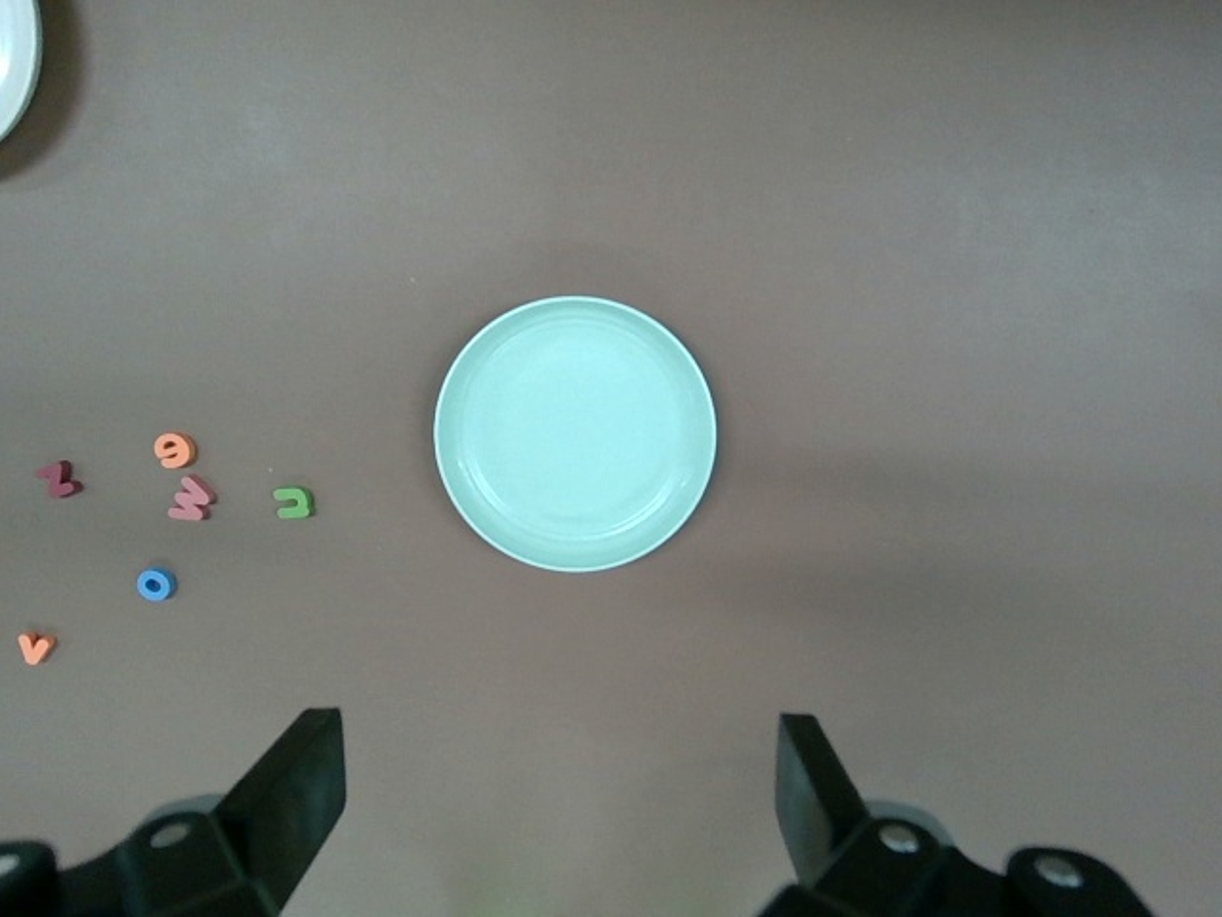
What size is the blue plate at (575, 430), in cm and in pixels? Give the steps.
Physical size ≈ 19.8 cm
Edges: (436, 433), (715, 433)
Size in the image = 715 − 436 = 279 px
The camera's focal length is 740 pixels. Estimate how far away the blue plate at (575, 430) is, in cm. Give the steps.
Distance from the camera = focal length × physical size ÷ size in the image = 740 × 19.8 ÷ 279 = 52.5 cm
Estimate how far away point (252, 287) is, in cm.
52.1
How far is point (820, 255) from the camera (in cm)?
52.0
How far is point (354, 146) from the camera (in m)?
0.500
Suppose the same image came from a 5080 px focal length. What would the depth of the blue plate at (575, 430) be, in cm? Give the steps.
Distance from the camera = focal length × physical size ÷ size in the image = 5080 × 19.8 ÷ 279 = 360.5 cm
